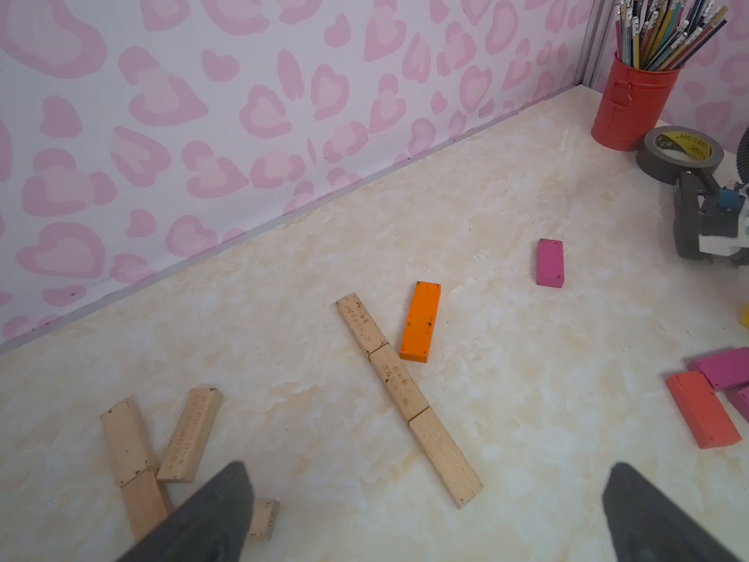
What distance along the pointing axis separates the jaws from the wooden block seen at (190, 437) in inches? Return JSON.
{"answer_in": 6.5}

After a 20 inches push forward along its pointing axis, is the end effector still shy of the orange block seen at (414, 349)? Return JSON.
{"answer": false}

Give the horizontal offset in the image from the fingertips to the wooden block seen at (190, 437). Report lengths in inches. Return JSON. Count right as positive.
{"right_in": -8.3}

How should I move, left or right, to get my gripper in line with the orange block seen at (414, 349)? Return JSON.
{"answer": "left"}

